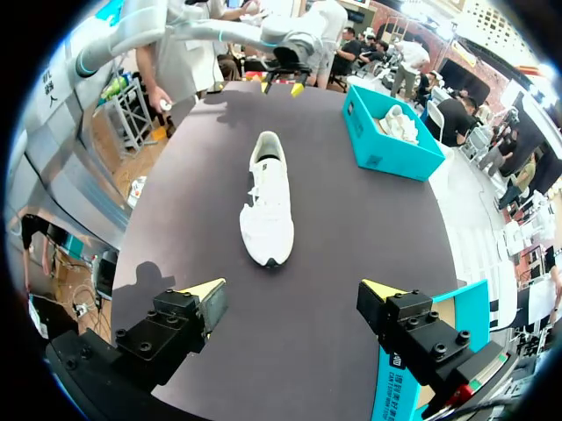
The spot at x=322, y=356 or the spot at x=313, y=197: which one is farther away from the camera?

spot at x=313, y=197

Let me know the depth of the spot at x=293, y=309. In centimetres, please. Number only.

33.0

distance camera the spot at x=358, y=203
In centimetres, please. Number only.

47.0

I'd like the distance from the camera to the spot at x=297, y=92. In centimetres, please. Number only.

40.8

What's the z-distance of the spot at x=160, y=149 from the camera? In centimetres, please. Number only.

145.2

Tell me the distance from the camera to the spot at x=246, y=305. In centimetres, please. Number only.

32.1

